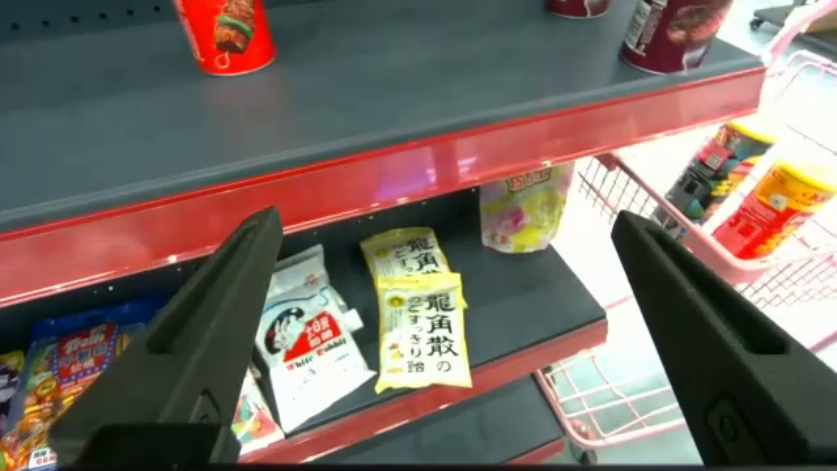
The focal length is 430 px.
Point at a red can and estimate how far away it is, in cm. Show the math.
Position in the image: (225, 24)
Edge pixels: (187, 37), (270, 37)
Apparent size = 270 − 187 = 83 px
Physical size ≈ 6.5 cm
Distance from the camera = focal length × physical size ÷ apparent size = 430 × 6.5 ÷ 83 = 33.7 cm
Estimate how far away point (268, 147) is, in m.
0.284
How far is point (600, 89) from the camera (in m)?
0.333
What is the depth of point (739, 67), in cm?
36.8
